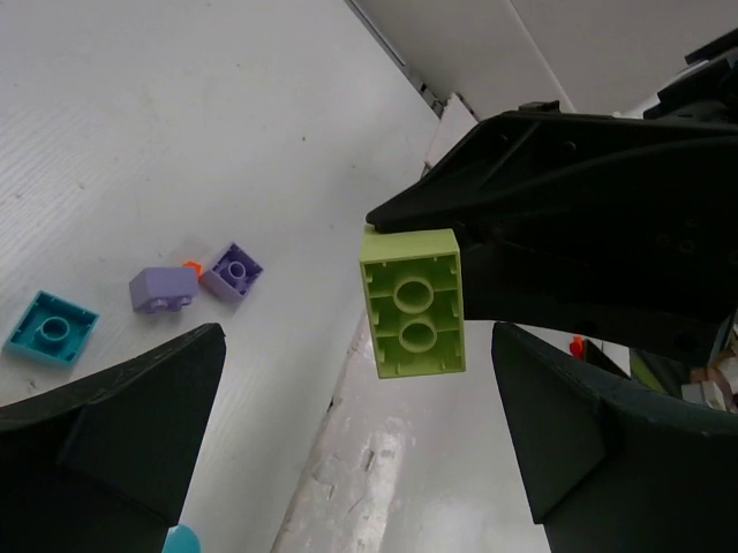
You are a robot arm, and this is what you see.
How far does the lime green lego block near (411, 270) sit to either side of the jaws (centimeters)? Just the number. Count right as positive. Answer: 1.8
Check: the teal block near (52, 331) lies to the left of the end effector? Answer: Yes
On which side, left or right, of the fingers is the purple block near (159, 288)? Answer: left
